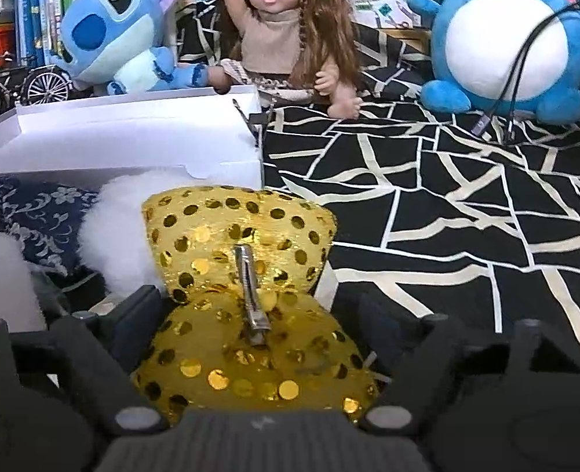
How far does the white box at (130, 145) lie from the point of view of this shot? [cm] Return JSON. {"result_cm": 36.5}
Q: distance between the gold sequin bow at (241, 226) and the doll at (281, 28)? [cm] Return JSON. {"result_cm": 39.8}
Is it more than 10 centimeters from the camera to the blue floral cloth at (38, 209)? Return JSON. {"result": true}
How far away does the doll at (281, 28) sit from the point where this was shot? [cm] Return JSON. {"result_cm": 46.4}
